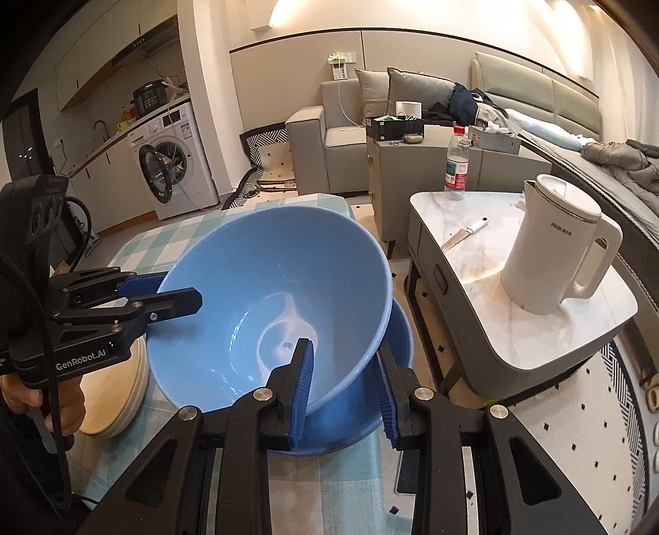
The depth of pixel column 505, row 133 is 0.620 metres.
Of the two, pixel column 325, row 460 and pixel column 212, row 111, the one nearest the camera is pixel column 325, row 460.
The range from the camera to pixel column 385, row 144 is 0.701 metres.
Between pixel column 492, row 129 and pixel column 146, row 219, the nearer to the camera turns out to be pixel column 492, row 129.
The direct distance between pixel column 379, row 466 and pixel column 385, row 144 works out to 0.803 metres.
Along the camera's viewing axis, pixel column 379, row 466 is 0.187 metres out.
